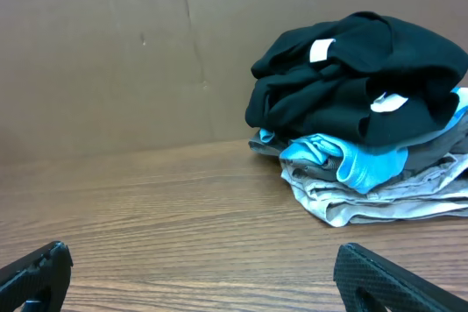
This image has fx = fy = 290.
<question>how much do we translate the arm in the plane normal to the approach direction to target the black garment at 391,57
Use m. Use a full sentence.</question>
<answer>Move 0.210 m right and 0.037 m up to align with the black garment at 391,57.</answer>
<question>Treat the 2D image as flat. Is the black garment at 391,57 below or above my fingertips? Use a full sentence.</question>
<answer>In the 2D image, the black garment at 391,57 is above the fingertips.</answer>
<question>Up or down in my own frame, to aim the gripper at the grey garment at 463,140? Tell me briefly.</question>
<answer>The gripper should go down.</answer>
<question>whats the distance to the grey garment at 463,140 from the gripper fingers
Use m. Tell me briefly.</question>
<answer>It measures 0.413 m.</answer>
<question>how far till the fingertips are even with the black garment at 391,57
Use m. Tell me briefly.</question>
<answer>0.263 m.</answer>
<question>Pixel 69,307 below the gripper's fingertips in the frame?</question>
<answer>Yes.</answer>
